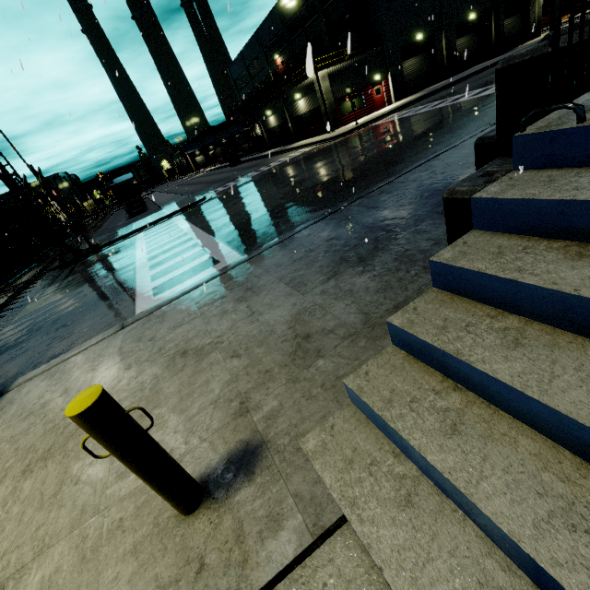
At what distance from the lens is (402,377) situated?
2.03 metres

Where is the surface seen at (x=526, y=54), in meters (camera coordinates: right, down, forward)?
(2.32, -2.40, 2.95)

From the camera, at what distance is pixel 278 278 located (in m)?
4.99

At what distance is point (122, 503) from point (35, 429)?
239 cm

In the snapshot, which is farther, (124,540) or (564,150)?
(124,540)

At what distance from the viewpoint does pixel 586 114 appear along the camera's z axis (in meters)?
2.03

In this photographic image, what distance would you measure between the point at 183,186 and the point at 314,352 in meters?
51.9

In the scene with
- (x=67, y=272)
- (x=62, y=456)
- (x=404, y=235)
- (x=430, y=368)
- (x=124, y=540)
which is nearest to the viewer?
(x=430, y=368)

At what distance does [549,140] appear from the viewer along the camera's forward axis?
2057mm

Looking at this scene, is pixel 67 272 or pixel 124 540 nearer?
pixel 124 540

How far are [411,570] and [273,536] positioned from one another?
850 millimetres

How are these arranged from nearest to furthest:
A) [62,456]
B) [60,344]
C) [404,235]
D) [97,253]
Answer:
1. [62,456]
2. [404,235]
3. [60,344]
4. [97,253]

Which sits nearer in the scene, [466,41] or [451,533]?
[451,533]

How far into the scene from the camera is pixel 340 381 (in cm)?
269

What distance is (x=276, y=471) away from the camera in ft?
7.21

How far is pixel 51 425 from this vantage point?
3770mm

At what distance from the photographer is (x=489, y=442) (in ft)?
4.98

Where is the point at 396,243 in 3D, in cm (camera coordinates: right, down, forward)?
(156, -78, 452)

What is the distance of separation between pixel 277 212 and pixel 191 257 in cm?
326

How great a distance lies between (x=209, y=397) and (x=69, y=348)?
531cm

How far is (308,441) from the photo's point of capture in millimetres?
2154

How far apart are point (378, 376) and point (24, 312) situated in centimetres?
1423

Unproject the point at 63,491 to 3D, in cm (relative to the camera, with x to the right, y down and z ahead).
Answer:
(-218, 185, 277)
